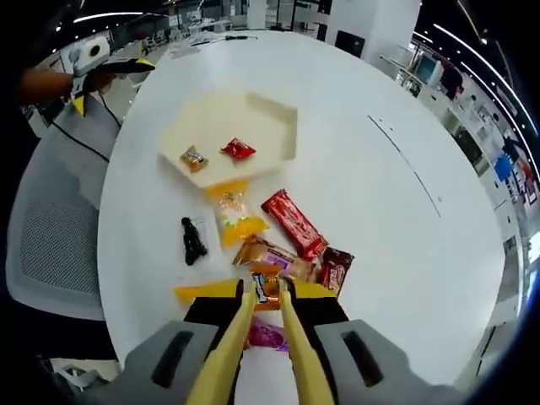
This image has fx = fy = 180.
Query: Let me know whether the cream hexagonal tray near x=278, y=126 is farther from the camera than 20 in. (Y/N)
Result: N.
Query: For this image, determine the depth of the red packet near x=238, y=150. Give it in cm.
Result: Around 23.6 cm.
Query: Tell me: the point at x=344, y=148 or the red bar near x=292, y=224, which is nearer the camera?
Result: The red bar near x=292, y=224.
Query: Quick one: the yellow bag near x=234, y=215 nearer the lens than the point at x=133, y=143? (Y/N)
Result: Y.
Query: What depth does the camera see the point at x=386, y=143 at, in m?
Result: Around 0.298 m.
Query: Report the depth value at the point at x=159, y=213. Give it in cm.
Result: Around 20.0 cm.
